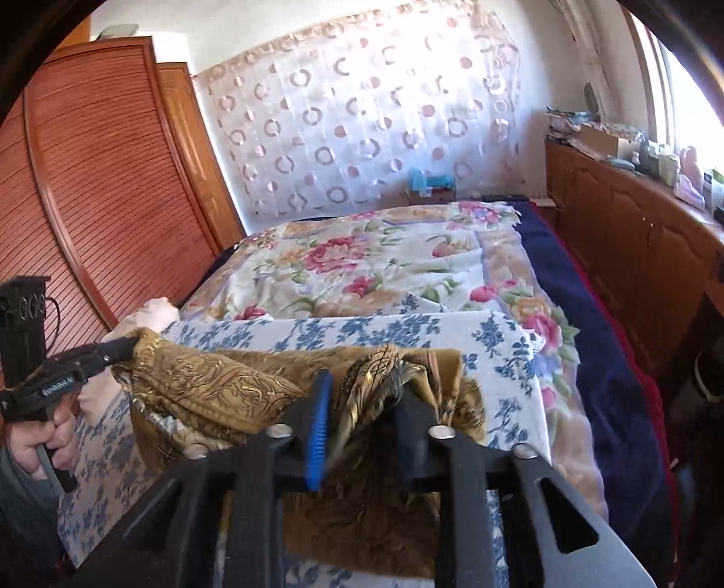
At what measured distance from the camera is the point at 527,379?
21.7cm

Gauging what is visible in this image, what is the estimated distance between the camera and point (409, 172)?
1.716 meters

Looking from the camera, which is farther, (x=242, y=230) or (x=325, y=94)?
(x=242, y=230)

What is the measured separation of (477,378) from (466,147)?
5.842ft

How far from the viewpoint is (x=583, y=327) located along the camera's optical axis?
20.48 inches

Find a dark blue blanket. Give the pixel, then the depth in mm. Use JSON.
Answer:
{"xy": [588, 326], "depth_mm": 516}

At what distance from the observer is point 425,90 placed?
1.315 m

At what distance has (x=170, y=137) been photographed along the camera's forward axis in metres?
0.874

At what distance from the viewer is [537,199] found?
154.1 centimetres

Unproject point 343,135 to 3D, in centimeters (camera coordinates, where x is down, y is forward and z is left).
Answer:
(-114.7, 160.7, 12.2)

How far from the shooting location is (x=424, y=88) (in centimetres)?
130.9

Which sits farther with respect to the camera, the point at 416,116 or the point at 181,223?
the point at 416,116

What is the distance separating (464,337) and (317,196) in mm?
1902

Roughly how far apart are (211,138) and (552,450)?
99.52 inches

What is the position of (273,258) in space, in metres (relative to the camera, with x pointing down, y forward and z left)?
(-0.213, 1.166, 0.381)

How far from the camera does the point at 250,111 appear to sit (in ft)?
4.980

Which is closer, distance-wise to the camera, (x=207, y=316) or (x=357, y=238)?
(x=207, y=316)

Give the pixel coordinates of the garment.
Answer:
(217, 379)

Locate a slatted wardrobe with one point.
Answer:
[104,189]

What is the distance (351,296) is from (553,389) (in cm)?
59.3
